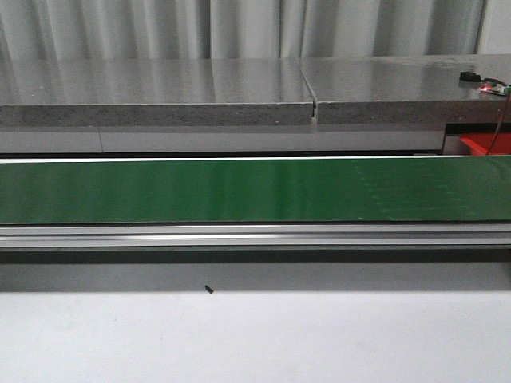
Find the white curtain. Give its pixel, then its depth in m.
(30, 29), 1.271 m
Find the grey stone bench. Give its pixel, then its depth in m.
(365, 104), 0.634 m
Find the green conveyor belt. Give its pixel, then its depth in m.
(457, 188), 0.388 m
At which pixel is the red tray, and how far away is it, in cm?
(480, 142), 66.2 cm
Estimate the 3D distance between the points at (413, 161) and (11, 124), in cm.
65.4
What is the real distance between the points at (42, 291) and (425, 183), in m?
0.388
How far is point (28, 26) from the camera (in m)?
1.263
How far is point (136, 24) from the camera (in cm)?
129.9
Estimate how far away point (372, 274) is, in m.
0.381
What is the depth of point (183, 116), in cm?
65.3
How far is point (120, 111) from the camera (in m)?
0.655
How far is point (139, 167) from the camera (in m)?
0.455
